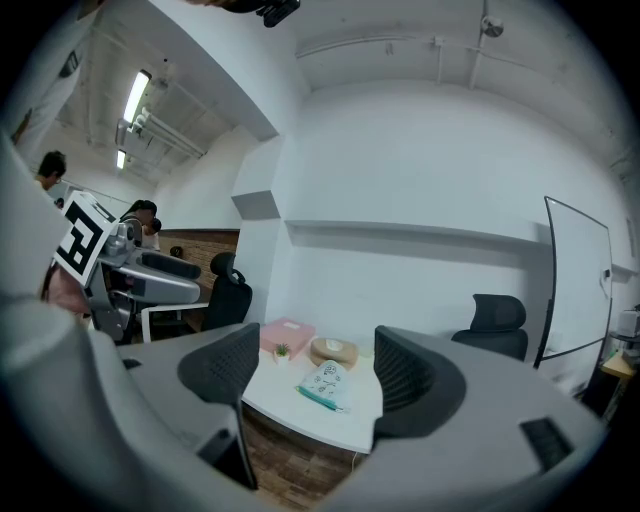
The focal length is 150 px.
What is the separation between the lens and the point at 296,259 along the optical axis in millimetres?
1114

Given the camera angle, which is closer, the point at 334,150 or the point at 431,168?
the point at 431,168

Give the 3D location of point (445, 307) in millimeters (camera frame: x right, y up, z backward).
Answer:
(752, -323, -710)

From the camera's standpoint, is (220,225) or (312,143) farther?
(220,225)

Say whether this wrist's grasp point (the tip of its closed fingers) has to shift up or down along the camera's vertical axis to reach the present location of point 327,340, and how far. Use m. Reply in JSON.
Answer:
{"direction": "down", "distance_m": 0.366}

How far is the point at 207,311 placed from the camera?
0.93 metres

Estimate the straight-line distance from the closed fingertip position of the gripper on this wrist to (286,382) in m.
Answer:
0.53

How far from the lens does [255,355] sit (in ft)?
0.27

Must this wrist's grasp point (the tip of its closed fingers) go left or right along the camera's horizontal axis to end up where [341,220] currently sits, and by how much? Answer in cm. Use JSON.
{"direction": "right", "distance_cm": 14.1}

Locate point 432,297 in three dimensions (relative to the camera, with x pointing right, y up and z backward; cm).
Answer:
(67.4, -26.3, -75.0)

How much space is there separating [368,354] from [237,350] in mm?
820

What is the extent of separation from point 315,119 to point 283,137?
44.1 centimetres

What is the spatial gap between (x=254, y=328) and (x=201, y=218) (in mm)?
2082

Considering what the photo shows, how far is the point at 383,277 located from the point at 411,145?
0.89 metres

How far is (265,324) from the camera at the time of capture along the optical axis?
0.92 meters

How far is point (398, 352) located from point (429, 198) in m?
0.93

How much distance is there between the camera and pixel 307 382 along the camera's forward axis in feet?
1.43

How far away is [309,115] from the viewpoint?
44.48 inches

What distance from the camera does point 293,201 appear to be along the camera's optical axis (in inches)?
39.85

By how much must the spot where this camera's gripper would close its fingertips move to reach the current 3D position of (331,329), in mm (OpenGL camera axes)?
(93, -454, -829)

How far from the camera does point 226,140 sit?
69.92 inches

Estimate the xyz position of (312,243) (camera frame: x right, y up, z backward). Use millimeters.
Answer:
(-44, 70, -1087)

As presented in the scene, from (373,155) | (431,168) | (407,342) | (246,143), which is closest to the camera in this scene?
(407,342)

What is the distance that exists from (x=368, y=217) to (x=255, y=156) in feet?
3.20

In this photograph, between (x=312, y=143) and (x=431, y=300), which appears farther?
(x=312, y=143)

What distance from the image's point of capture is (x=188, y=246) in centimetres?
185.2

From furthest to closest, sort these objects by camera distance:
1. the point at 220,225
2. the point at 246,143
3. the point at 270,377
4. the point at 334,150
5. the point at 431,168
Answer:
the point at 246,143, the point at 220,225, the point at 334,150, the point at 431,168, the point at 270,377
